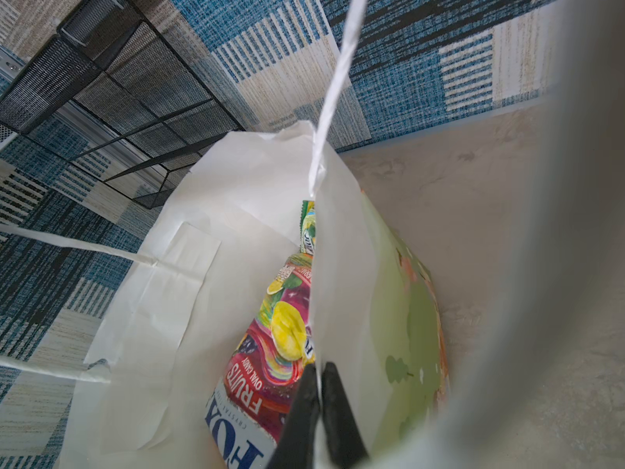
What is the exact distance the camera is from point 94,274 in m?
0.67

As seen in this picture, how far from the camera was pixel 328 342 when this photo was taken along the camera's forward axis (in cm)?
9.4

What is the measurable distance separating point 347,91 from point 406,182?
193mm

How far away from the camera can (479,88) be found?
41.8 centimetres

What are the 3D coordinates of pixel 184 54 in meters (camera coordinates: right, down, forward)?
(-0.231, -0.307, 0.484)

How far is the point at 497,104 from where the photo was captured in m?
0.43

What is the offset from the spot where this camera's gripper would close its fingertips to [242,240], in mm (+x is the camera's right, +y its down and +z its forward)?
(-69, -44, 163)

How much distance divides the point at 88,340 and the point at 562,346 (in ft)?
2.89

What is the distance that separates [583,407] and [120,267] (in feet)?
2.93

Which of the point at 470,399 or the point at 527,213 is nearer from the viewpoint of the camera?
the point at 470,399

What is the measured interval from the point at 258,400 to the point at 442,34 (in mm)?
477

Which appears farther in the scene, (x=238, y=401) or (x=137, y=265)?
(x=137, y=265)

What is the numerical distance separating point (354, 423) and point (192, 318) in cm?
22.3

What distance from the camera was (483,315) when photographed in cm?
28.5

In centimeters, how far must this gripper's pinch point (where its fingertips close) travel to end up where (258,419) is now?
7.8

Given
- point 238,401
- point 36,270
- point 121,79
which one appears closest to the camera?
point 238,401

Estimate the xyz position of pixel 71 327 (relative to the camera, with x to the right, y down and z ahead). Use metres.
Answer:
(-0.552, 0.199, 0.624)

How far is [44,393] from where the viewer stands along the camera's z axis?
1.903 feet

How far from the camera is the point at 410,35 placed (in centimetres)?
38.4

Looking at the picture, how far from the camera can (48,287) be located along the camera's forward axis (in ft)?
1.96

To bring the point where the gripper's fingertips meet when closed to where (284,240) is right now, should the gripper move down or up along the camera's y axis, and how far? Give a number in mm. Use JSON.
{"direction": "up", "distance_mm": 44}

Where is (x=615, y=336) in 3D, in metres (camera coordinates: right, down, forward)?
(0.272, 0.085, 0.229)

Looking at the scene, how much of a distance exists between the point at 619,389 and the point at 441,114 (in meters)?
0.41

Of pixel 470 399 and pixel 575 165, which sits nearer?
pixel 470 399

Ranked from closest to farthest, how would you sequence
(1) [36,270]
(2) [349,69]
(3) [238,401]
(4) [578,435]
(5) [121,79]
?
(3) [238,401] < (4) [578,435] < (2) [349,69] < (5) [121,79] < (1) [36,270]

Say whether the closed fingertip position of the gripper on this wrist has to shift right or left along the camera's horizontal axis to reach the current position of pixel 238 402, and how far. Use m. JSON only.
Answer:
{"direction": "left", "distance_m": 0.046}

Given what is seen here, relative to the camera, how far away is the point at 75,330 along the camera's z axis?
63.1 centimetres
